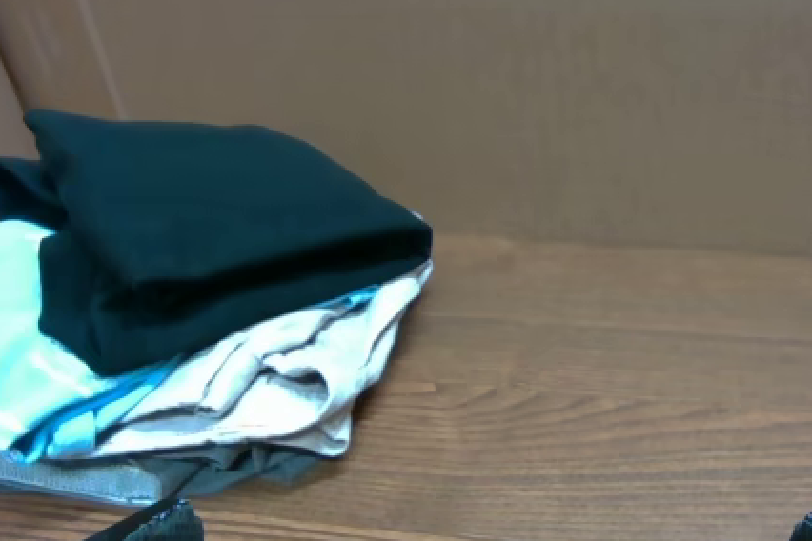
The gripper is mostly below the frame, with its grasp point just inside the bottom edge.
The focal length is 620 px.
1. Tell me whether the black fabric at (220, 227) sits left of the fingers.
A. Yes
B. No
A
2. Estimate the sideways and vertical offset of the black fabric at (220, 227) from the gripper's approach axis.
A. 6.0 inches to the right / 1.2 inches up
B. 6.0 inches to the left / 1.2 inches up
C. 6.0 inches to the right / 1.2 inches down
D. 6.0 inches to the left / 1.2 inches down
D
